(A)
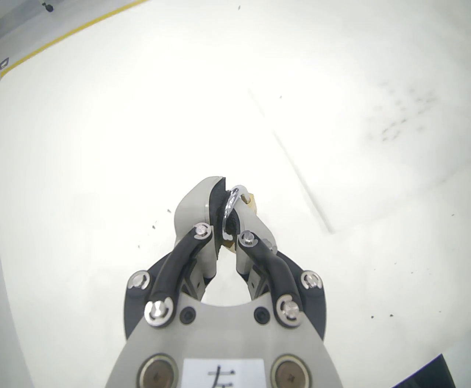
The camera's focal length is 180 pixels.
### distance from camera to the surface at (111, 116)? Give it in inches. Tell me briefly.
From the lens, the surface at (111, 116) is about 8.5 inches away.

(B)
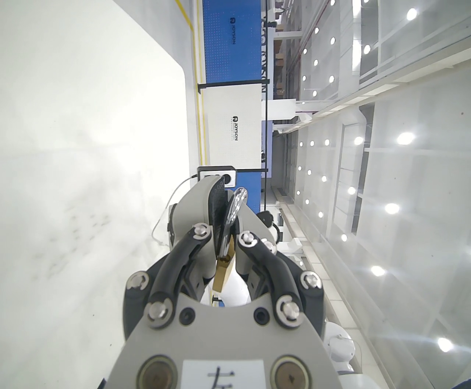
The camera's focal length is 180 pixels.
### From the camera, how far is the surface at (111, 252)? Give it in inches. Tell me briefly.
The distance between the lens and the surface at (111, 252) is 11.0 inches.

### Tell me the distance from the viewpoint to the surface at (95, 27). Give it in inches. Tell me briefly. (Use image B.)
Looking through the camera, the surface at (95, 27) is about 8.5 inches away.

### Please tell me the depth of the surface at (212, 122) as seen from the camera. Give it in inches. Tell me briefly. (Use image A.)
Looking through the camera, the surface at (212, 122) is about 8.1 inches away.

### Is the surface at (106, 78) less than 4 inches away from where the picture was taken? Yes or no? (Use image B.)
no

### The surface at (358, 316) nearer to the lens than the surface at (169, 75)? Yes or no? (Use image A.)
yes

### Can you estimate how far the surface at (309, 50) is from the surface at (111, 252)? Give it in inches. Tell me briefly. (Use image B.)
distance from the surface at (111, 252) to the surface at (309, 50) is roughly 373.0 inches

